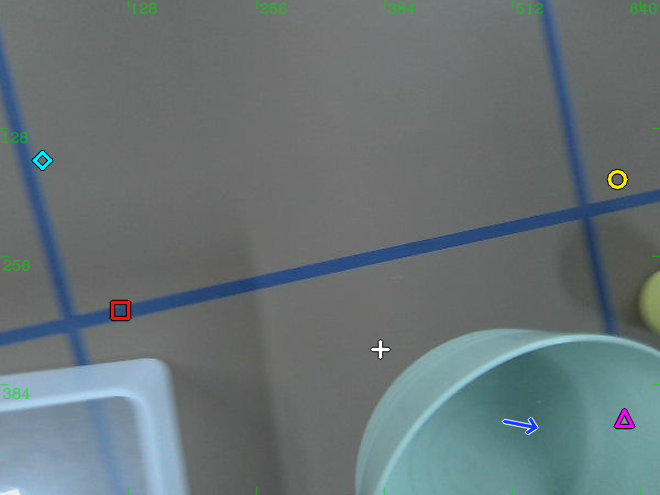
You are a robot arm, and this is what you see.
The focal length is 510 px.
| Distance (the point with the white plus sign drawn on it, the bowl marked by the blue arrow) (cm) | 18 |
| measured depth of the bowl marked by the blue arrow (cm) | 22 |
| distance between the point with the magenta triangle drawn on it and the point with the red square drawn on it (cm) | 31 |
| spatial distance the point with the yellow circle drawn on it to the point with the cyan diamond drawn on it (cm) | 43 |
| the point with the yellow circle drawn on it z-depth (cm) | 41 |
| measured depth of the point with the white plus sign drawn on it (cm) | 39 |
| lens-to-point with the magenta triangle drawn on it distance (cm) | 20 |
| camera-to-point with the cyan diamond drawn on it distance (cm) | 36 |
